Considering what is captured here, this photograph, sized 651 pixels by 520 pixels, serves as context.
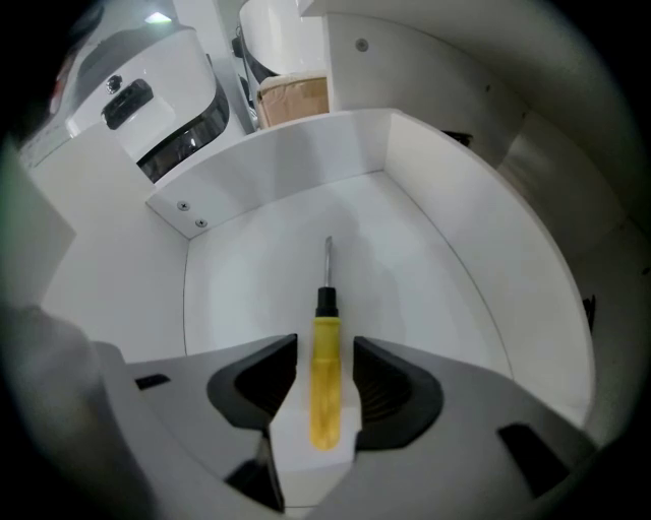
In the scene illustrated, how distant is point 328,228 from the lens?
0.153m

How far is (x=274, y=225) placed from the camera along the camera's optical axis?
160 millimetres

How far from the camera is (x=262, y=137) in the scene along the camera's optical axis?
11.4 centimetres

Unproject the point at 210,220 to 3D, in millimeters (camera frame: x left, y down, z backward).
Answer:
(147, -51, -162)

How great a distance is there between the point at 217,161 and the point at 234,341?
169 mm

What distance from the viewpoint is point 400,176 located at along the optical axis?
0.540 ft

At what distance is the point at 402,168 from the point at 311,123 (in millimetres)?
112

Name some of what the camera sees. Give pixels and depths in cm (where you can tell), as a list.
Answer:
- open drawer (427, 255): 13.2 cm
- screwdriver (323, 397)

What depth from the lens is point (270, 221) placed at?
163 millimetres

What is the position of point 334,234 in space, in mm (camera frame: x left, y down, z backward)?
(-7, -27, -149)

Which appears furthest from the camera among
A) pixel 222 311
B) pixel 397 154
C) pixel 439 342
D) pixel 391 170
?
pixel 391 170

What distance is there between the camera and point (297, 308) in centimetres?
12.3

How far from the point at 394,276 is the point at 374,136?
0.524 feet

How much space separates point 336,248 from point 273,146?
0.119 m

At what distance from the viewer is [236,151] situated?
115 mm

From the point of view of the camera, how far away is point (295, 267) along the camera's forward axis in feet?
0.453

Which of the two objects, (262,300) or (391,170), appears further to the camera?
(391,170)

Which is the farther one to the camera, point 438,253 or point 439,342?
point 438,253
